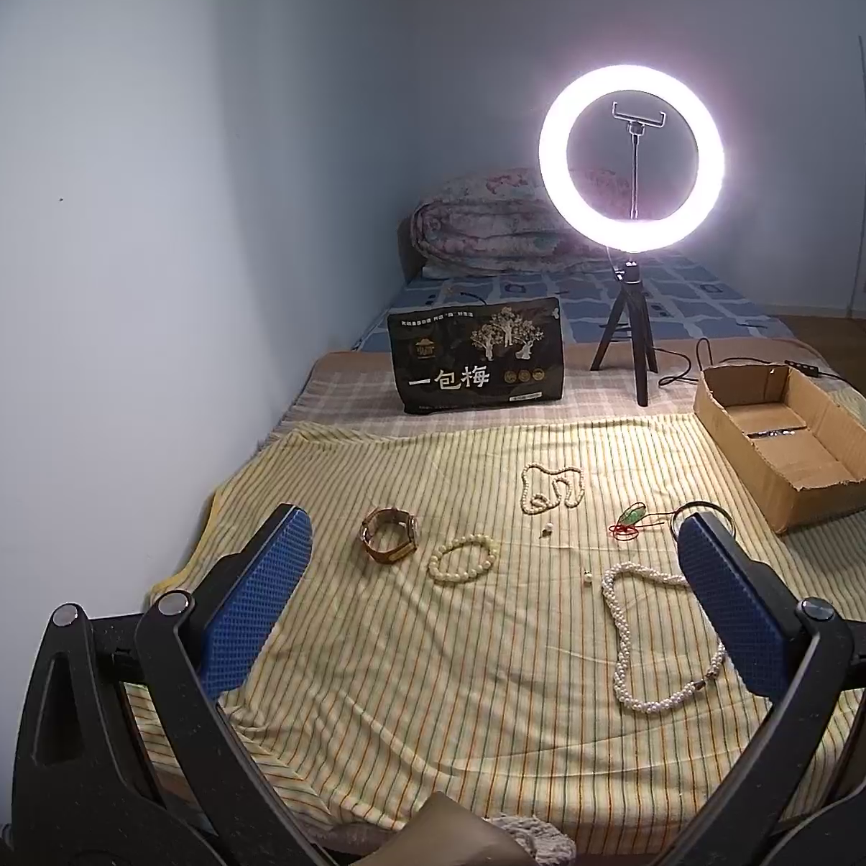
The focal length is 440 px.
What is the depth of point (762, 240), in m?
1.725
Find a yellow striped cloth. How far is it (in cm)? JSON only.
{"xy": [489, 708], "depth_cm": 26.1}
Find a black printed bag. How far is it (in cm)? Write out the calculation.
Pixel: (478, 356)
Opposite edges: (391, 364), (562, 347)
Apparent size = √((562 − 391)² + (364 − 347)²) = 172 px
True size ≈ 24.0 cm
Depth = focal length × true size ÷ apparent size = 440 × 24.0 ÷ 172 = 61.4 cm
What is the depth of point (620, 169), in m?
1.614
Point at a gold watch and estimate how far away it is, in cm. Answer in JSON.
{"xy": [389, 534], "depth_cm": 42.5}
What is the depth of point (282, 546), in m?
0.091
